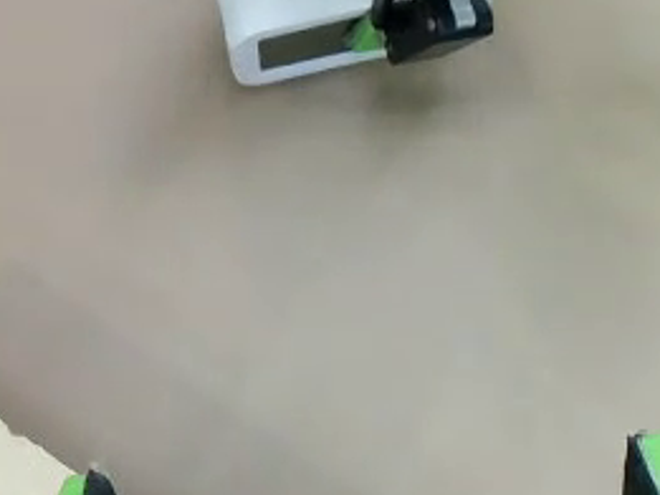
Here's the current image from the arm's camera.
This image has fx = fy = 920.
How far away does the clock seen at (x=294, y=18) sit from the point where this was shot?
Roughly 42.9 cm from the viewpoint.
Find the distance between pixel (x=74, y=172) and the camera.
It's 47.9 cm away.
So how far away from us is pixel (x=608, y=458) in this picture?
Maybe 46.6 cm.
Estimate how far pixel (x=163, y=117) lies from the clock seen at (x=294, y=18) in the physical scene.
About 10.3 cm.
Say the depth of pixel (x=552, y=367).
Its depth is about 47.4 cm.
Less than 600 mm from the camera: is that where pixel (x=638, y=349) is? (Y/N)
Y
